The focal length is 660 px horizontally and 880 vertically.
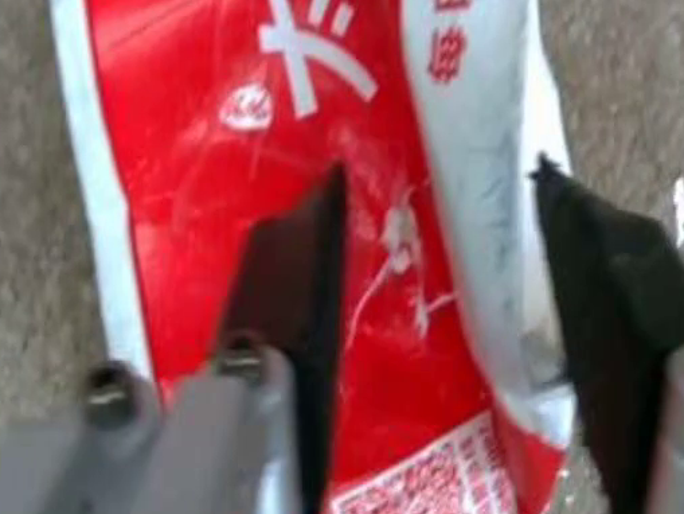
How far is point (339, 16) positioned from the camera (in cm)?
13.8

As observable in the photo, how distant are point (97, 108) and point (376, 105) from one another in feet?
0.18

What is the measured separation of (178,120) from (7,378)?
2.32 inches

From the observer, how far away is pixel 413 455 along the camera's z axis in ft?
0.46

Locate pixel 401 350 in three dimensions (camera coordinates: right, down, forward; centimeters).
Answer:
(1.3, 1.5, 14.2)

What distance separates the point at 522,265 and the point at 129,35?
0.08 metres

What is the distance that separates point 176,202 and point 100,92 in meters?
0.02

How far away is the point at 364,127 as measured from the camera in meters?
0.14

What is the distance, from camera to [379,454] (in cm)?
14.1

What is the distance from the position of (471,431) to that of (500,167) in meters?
0.05

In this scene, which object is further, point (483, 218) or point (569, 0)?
point (569, 0)

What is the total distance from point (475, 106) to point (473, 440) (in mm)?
56

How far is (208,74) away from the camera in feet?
0.44

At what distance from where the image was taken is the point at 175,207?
12.7cm

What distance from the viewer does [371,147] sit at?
0.459 ft

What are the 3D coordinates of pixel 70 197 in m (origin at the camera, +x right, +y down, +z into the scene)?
(-0.059, -0.010, 0.149)

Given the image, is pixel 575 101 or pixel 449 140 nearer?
pixel 449 140

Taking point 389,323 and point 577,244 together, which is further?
point 389,323

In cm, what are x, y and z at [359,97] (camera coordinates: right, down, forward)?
(0.4, -2.5, 13.9)

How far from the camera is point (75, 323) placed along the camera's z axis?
149 millimetres

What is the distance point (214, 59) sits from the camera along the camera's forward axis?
5.31 inches
